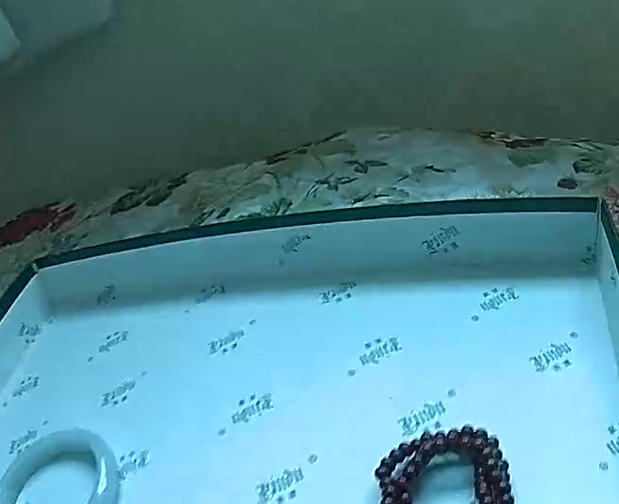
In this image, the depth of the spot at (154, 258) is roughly 0.317 metres.
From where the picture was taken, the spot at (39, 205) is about 0.587 metres away.
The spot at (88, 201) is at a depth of 0.535 metres.
